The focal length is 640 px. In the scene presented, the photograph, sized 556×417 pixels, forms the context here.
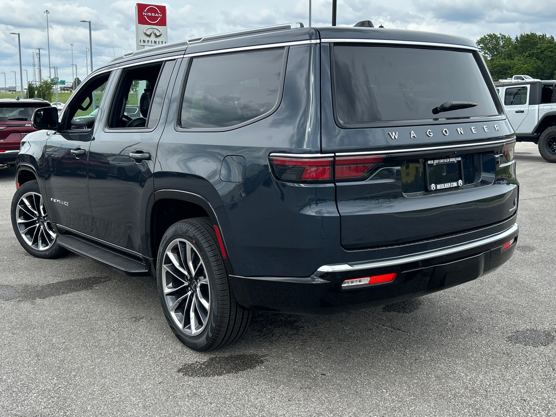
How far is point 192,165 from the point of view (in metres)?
3.57

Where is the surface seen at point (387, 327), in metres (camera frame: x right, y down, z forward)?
(0.73, 0.79, 4.23)

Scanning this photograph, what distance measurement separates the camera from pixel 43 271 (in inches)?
224

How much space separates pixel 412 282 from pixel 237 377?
1.09m

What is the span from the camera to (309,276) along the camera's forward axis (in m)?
3.12

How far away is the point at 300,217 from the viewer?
3054 mm

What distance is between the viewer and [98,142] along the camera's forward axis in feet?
15.1

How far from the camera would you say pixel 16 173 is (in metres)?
6.02

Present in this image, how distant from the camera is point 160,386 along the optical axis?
3.40m

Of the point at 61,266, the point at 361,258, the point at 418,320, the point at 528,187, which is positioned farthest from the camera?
the point at 528,187

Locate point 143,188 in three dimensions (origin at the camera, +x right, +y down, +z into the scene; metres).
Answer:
(-0.85, -0.13, 4.01)

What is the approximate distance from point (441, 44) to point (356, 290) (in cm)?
156

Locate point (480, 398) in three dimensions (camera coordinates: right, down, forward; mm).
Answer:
(1020, 955, 3246)

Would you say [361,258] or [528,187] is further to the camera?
[528,187]

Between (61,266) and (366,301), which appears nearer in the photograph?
(366,301)

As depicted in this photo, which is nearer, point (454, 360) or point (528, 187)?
point (454, 360)

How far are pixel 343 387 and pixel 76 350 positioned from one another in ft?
5.40

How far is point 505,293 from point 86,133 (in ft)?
11.3

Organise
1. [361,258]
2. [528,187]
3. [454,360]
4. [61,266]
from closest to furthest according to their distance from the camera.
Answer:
[361,258] → [454,360] → [61,266] → [528,187]

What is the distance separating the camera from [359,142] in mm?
3078

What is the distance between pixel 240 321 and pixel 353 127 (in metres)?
1.31

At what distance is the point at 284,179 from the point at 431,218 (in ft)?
2.71

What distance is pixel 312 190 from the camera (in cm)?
304
